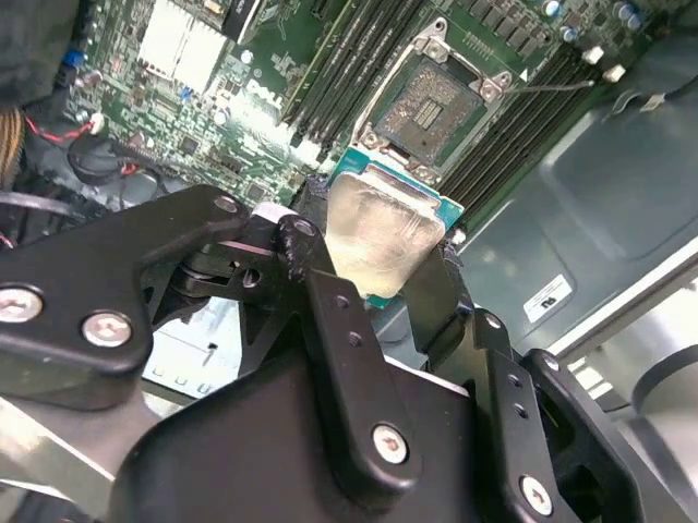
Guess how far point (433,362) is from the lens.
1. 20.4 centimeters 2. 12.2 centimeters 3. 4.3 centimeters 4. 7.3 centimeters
2
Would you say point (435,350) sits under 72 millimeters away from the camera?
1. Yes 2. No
2
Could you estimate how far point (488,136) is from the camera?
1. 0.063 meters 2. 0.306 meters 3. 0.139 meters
2
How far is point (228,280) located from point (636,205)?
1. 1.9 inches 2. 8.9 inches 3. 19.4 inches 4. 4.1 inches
2
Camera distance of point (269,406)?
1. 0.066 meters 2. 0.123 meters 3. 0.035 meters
1
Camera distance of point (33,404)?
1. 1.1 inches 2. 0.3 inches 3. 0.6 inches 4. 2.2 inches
4
